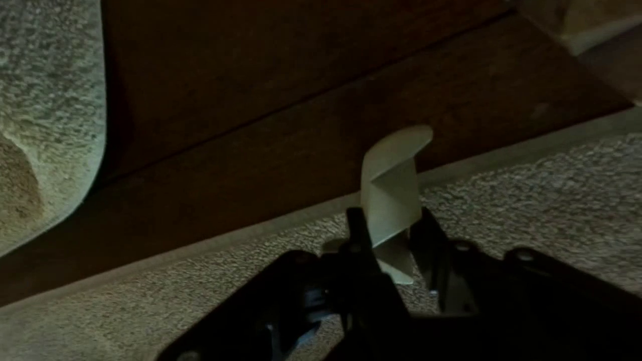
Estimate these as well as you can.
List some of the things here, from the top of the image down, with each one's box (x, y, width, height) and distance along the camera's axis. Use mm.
beige textured rug: [0, 0, 105, 256], 157 mm
beige textured rug: [0, 108, 642, 253], 160 mm

